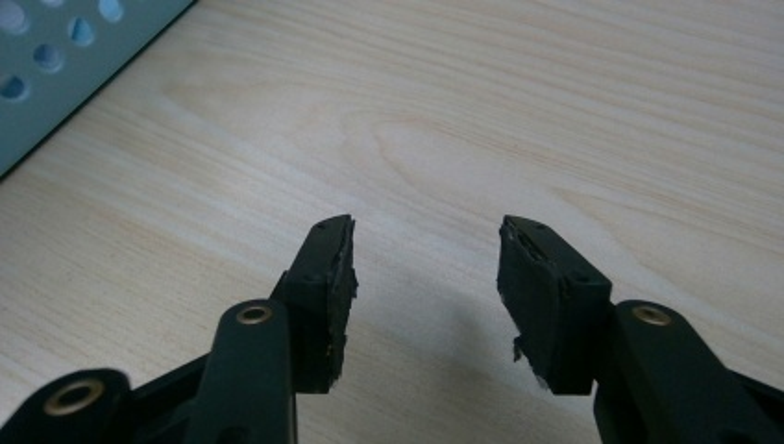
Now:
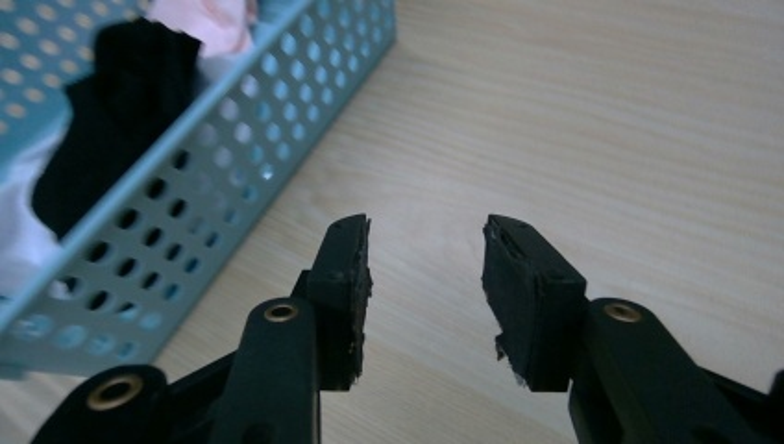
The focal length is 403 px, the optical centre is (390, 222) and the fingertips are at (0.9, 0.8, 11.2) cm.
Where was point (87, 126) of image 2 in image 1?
out of view
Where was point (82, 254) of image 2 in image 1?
out of view
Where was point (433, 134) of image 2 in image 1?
[334, 15]
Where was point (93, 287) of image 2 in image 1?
out of view
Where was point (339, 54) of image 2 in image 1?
out of view
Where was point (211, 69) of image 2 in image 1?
out of view
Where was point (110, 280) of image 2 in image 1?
out of view
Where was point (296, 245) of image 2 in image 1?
[134, 143]
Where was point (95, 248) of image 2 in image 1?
out of view
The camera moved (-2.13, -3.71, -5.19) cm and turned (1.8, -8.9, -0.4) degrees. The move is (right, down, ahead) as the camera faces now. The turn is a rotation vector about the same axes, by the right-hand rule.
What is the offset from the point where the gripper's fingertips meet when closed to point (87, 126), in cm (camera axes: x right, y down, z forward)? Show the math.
Match in image 1: out of view, so can't triangulate
Depth by eye ≈ 20.1 cm
Right of the camera ≈ -15.3 cm
Down from the camera ≈ -4.9 cm
From the fingertips = (right, down, depth) - fingertips = (-15.3, -4.9, 20.1) - (0.9, 0.8, 11.2) = (-16.2, -5.7, 8.9) cm
Between the fingers? no
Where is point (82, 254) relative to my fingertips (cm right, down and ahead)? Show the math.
Match in image 1: out of view, so can't triangulate
Depth by eye ≈ 13.6 cm
Right of the camera = (x - centre x) * depth / focal length = (82 - 390) * 13.6 / 403 = -10.4 cm
Down from the camera = (y - centre y) * depth / focal length = (254 - 222) * 13.6 / 403 = 1.1 cm
From the fingertips = (right, down, depth) - fingertips = (-10.4, 1.1, 13.6) - (0.9, 0.8, 11.2) = (-11.3, 0.3, 2.4) cm
Between the fingers? no
